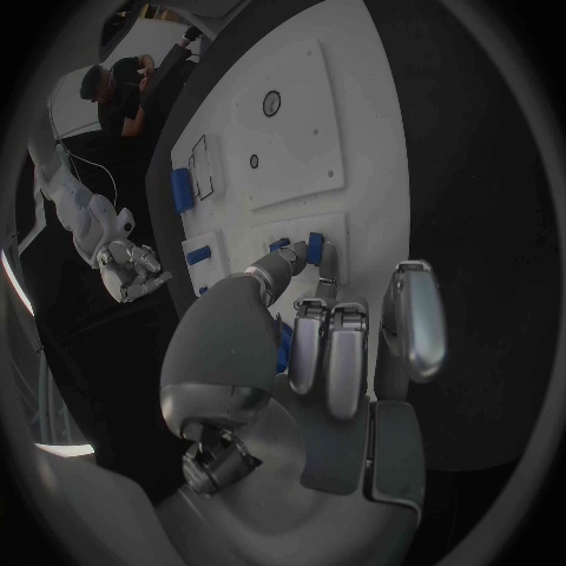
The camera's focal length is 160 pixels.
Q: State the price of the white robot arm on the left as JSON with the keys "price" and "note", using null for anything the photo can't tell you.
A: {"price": null, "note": "The photo doesn't show what the robot arm costs."}
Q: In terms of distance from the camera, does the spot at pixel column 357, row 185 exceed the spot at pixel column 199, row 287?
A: No
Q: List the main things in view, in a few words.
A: Robot hands, white table, white boards, blue pieces, person in cap
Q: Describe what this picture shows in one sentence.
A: A dim fisheye view from a robot's wrist shows its grey metallic hand in front of a white table with white boards and blue pieces, with another robot arm and a person in a dark cap in the background.
